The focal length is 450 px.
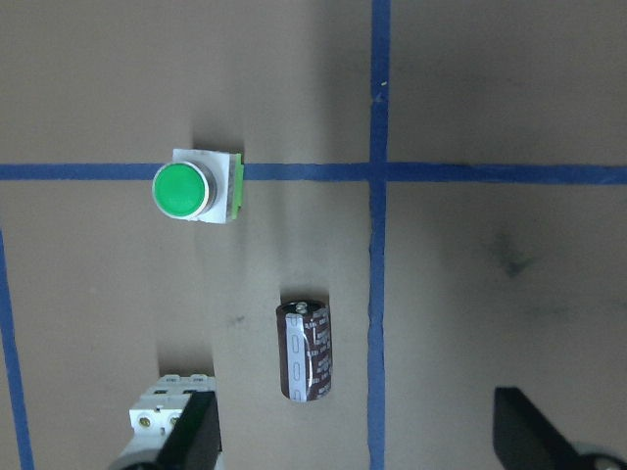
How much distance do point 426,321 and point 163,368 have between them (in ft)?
0.551

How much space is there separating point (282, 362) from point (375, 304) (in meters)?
0.064

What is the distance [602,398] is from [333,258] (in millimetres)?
182

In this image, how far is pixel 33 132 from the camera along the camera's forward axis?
269 millimetres

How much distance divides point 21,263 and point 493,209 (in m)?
0.289

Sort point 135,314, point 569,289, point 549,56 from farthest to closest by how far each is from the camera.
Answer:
point 135,314, point 569,289, point 549,56

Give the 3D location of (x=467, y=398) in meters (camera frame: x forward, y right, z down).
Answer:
(0.277, 0.092, 0.100)

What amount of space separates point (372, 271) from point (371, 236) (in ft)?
0.069

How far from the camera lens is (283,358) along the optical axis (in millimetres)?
258

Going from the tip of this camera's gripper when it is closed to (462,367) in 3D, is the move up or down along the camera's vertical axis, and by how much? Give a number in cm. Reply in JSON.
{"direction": "down", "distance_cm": 2.2}

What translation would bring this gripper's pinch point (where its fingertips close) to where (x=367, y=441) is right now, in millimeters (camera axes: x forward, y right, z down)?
(127, 20, 73)

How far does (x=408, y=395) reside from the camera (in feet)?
0.918

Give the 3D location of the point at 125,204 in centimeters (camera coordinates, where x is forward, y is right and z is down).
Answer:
(27.2, -11.5, -1.8)

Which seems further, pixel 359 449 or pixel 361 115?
pixel 359 449

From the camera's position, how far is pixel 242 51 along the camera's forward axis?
0.252 m

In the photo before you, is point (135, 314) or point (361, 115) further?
point (135, 314)

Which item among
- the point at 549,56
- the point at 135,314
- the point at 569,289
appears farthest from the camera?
the point at 135,314

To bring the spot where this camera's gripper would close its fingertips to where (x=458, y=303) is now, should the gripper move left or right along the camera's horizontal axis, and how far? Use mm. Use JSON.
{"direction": "right", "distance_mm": 71}

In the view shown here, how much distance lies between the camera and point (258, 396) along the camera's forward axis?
0.287 meters

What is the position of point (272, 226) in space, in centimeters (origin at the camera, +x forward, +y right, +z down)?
(26.8, -2.7, -0.4)

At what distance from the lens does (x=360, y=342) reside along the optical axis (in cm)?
27.6

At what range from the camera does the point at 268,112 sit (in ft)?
0.843

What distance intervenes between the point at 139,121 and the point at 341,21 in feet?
0.420

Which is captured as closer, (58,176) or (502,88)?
(502,88)

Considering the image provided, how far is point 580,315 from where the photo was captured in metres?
0.264

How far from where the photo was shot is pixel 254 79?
25.4 cm

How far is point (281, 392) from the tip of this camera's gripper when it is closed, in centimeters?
11.4
